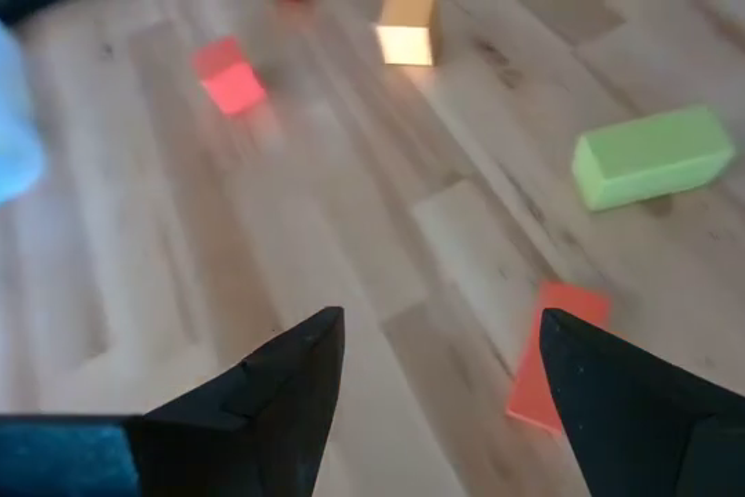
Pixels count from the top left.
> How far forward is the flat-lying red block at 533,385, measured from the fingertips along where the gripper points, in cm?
6.0cm
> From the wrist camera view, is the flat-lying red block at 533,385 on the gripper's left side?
no
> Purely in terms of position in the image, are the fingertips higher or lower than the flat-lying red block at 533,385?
higher
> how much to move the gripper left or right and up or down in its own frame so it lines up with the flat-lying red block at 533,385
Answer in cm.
right 4.1cm; down 6.0cm
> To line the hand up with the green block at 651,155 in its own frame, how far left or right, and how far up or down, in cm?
right 9.9cm; up 2.8cm
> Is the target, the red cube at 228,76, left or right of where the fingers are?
left
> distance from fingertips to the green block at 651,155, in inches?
5.9in
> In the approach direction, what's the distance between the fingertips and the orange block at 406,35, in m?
0.198m
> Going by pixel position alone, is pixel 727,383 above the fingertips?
no
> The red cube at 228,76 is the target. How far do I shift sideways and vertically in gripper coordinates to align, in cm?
left 12.3cm; up 6.4cm
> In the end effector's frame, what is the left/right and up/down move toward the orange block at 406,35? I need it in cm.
left 1.3cm; up 8.7cm
